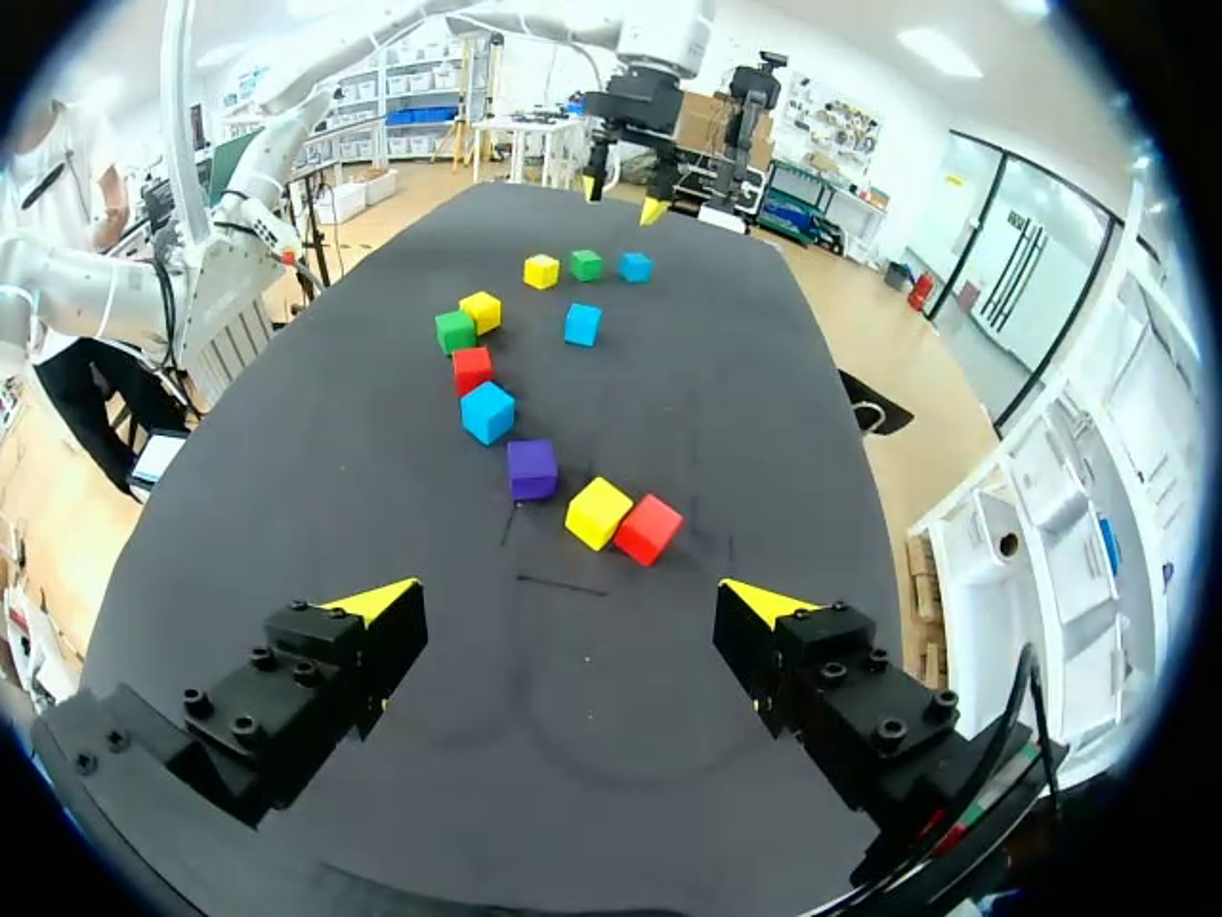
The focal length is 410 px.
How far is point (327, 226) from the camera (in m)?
2.146
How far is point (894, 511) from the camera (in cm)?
131.8
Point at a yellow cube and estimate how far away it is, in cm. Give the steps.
Location: (600, 507)
Edge pixels: (578, 538), (615, 487)
Span in pixels = √((615 - 578)² + (538 - 487)²) = 63 px
Real span ≈ 4.2 cm
Distance from the camera = focal length × real span / span in pixels = 410 × 4.2 / 63 = 27.3 cm
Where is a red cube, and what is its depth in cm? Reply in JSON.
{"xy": [642, 535], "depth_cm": 24.3}
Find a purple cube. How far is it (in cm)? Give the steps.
Location: (531, 457)
Edge pixels: (533, 442), (533, 499)
Span in pixels = 499 - 442 = 57 px
Real span ≈ 3.9 cm
Distance from the camera = focal length × real span / span in pixels = 410 × 3.9 / 57 = 28.1 cm
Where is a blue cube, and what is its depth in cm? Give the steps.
Location: (485, 405)
Edge pixels: (470, 393), (506, 430)
Span in pixels = √((506 - 470)² + (430 - 393)²) = 52 px
Real span ≈ 3.9 cm
Distance from the camera = focal length × real span / span in pixels = 410 × 3.9 / 52 = 30.8 cm
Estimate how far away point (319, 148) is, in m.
2.802
